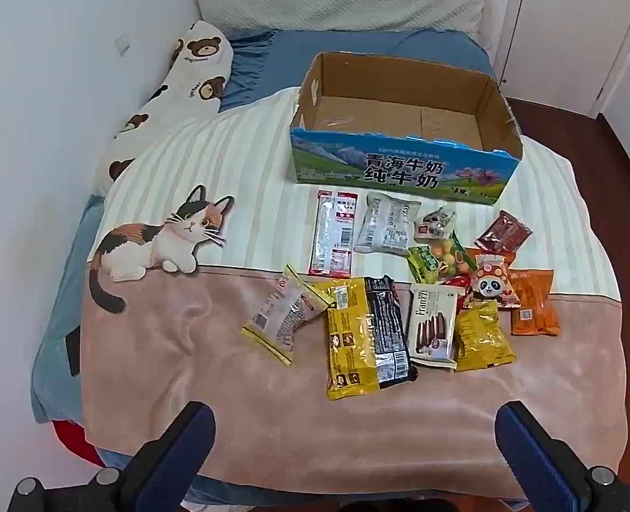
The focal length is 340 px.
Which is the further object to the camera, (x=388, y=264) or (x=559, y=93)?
(x=559, y=93)

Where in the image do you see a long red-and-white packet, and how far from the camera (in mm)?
(334,233), 512 mm

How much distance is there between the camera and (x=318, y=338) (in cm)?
46.0

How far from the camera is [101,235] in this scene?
22.23 inches

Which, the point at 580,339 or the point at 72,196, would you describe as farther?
the point at 72,196

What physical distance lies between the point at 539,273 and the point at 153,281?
621mm

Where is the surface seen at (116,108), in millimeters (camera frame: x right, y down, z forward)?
(-752, -573, 1044)

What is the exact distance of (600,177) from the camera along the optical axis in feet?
4.86

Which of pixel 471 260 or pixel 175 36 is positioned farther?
pixel 175 36

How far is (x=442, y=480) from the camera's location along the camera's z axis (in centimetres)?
35.1

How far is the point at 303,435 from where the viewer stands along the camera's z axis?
0.39m

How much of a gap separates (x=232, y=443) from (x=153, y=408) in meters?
0.13

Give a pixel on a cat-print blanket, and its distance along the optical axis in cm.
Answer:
[169,237], 53.6 cm

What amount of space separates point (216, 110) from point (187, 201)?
0.85 m

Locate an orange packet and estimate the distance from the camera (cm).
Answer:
(535,304), 44.7 cm

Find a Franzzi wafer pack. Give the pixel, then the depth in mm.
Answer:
[433, 326], 451 mm

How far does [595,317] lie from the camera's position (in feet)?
1.39

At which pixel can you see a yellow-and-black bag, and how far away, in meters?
[368,337], 0.445 meters

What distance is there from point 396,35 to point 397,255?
1490 millimetres

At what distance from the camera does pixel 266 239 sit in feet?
1.70

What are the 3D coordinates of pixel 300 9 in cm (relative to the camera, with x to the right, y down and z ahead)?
(-11.1, -127.6, 142.3)

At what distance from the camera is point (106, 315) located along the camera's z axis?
48.5cm

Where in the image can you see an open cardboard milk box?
(495,110)
